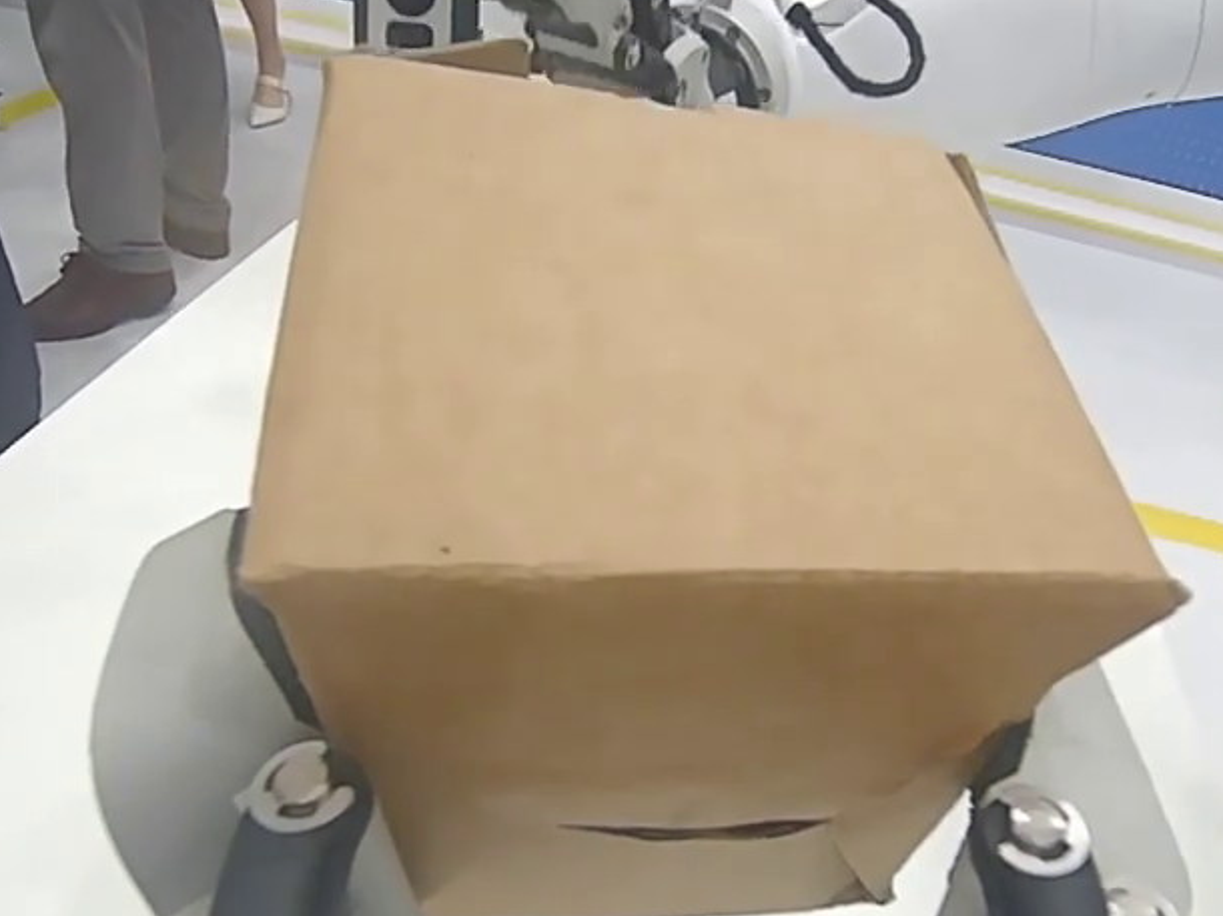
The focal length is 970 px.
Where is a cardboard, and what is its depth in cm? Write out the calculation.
Pixel: (682, 498)
Endpoints: (259, 468), (1179, 601)
Apparent size = √((1179 - 259)² + (601 - 468)²) = 930 px
Actual size ≈ 8.0 cm
Depth = focal length · actual size / apparent size = 970 · 8.0 / 930 = 8.3 cm
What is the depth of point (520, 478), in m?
0.08
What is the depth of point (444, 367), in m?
0.08
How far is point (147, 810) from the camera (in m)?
0.09
